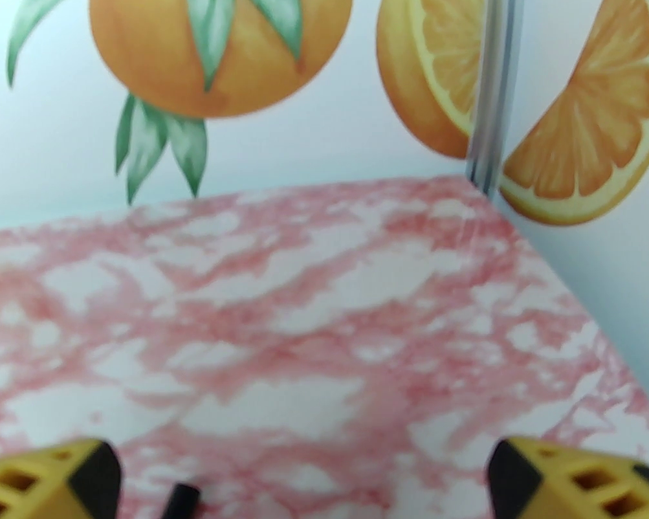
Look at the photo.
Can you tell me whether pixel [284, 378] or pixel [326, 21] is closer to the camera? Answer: Pixel [284, 378].
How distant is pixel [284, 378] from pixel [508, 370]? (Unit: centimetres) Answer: 15.3 cm.
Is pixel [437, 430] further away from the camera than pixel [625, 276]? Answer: No.
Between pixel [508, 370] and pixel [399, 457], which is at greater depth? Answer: Pixel [508, 370].
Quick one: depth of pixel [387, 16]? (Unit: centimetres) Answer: 39.7 cm.
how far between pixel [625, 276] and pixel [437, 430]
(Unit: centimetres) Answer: 23.1 cm.
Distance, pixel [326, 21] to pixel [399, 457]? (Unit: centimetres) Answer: 39.2 cm.
